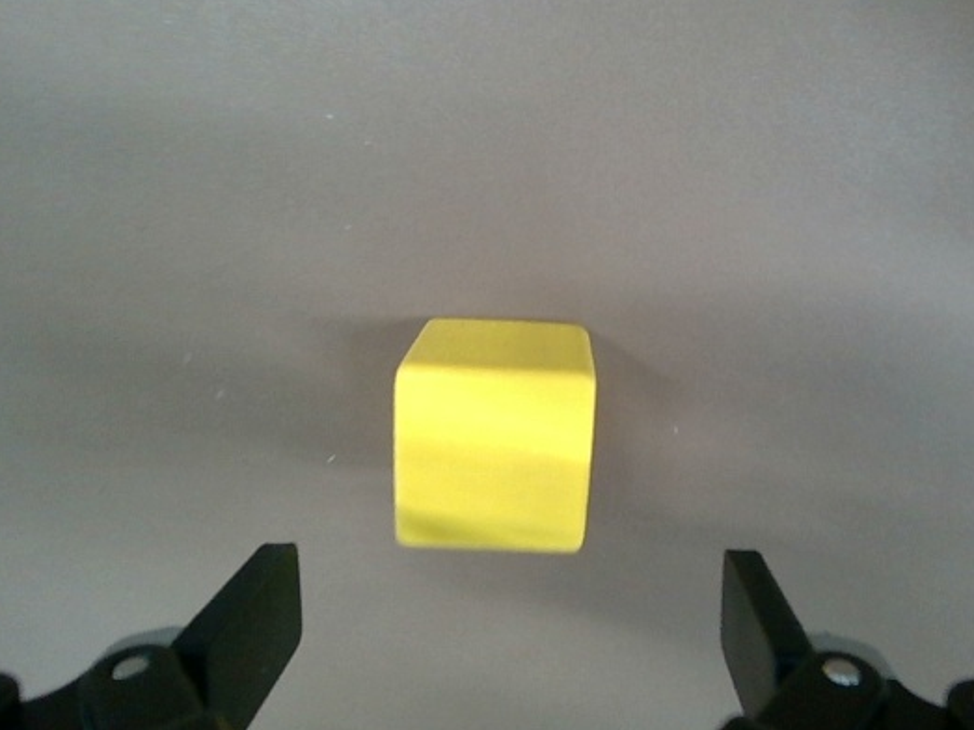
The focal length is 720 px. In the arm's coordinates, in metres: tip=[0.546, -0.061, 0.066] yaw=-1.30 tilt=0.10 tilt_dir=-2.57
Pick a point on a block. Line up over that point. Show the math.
Block: at (496, 432)
Going straight down, the gripper lands at: (519, 524)
Gap right in the picture ≈ -0.005 m
Gap up in the picture ≈ 0.024 m
Picture right, in the arm's axes = (cos(yaw), sin(yaw)) = (cos(-1.30), sin(-1.30)) = (0.267, -0.964)
Picture up, in the arm's axes = (-sin(yaw), cos(yaw)) = (0.964, 0.267)
Move = gap right × picture right + gap up × picture up = -0.005 × (0.267, -0.964) + 0.024 × (0.964, 0.267) = (0.022, 0.011) m
Target = tip + move = (0.546, -0.061) + (0.022, 0.011) = (0.568, -0.050) m
Length of the move = √(0.022² + 0.011²) = 0.025 m
Already lined up (within 0.02 m)? 0.025 ≥ 0.02, so no
